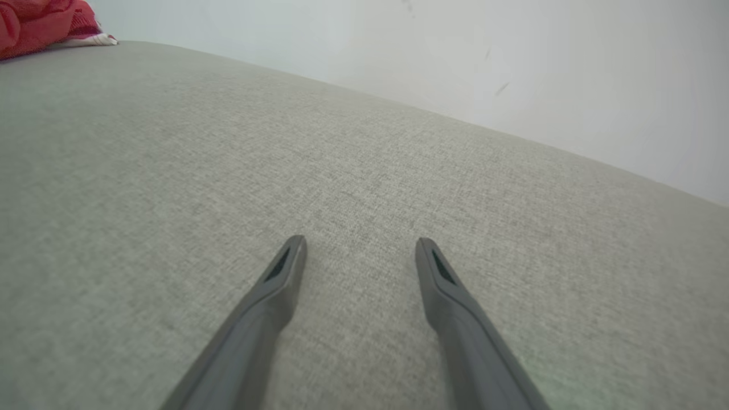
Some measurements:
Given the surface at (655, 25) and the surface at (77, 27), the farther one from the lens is the surface at (77, 27).
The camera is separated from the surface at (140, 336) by 7.3 cm.
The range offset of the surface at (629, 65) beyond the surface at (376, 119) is 9.2 cm.
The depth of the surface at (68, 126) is 14.8 cm.
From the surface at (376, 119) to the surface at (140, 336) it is 18.0 cm.
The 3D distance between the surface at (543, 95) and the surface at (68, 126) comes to 45.7 cm.
